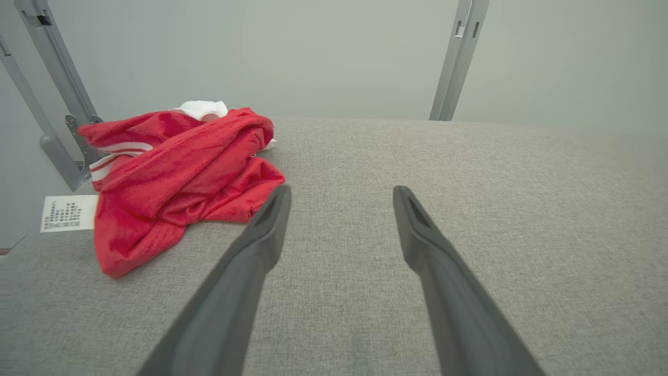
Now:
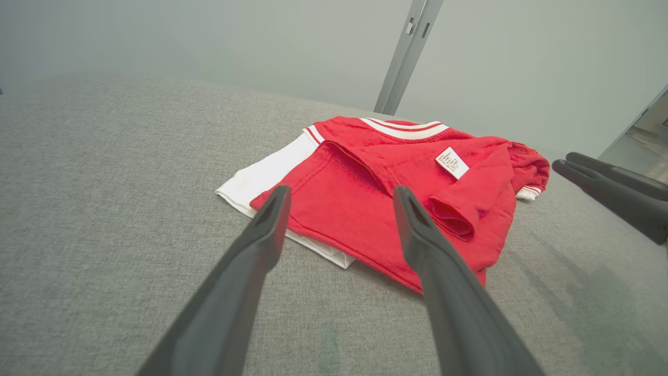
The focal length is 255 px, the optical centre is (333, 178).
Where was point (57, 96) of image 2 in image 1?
hidden
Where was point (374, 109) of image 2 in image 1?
[430, 117]
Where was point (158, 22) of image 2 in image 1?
[229, 71]
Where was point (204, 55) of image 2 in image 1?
[268, 92]
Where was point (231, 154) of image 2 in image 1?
[313, 178]
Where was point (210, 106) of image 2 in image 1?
[287, 138]
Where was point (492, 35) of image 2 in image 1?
[551, 21]
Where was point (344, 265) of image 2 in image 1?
hidden
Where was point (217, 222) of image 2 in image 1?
[313, 238]
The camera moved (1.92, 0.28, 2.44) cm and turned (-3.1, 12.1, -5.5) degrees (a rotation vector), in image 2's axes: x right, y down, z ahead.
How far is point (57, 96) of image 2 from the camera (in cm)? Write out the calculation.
In image 1: hidden, so can't triangulate
Depth by eye ≈ 26.5 cm
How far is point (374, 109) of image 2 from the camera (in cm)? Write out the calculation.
In image 1: (430, 117)
Lens distortion: small
Without the rotation = (430, 117) rotated by (3.1, -12.1, 5.5) degrees = (379, 113)
Shift in x = 379 - 374 = 5 px, too small to triangulate
Depth by eye ≈ 75.9 cm
